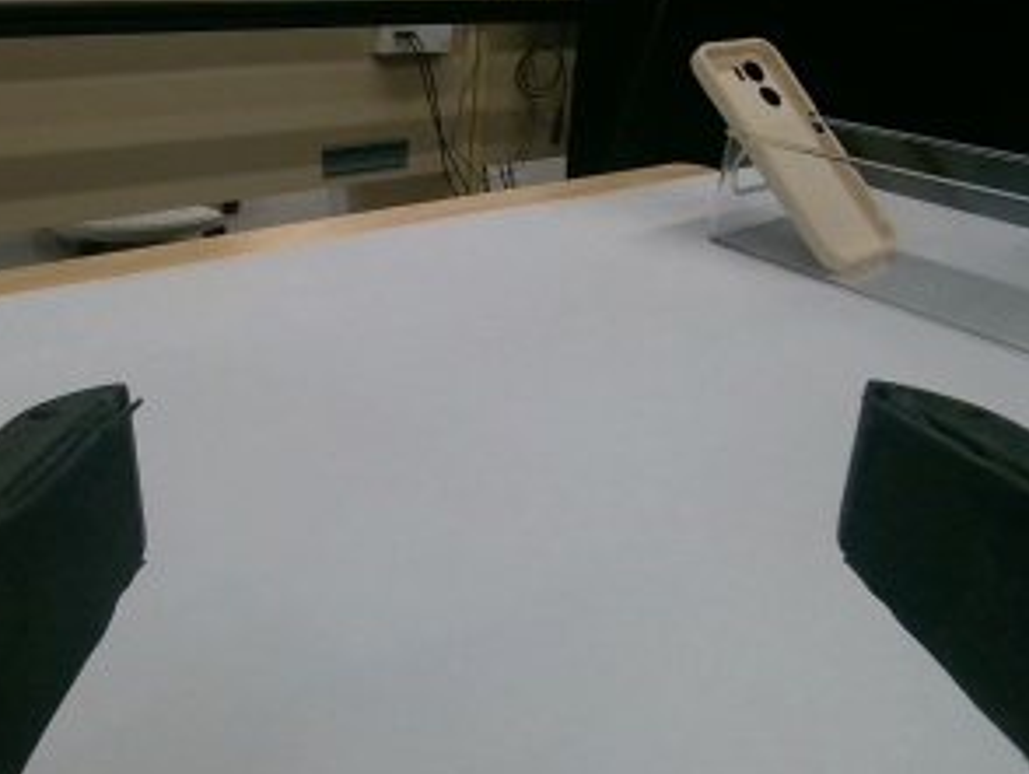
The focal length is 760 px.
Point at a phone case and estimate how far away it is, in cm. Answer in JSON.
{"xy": [743, 75], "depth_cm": 51.1}
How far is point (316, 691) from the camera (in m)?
0.195
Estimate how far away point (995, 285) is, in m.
0.403
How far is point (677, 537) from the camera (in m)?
0.249
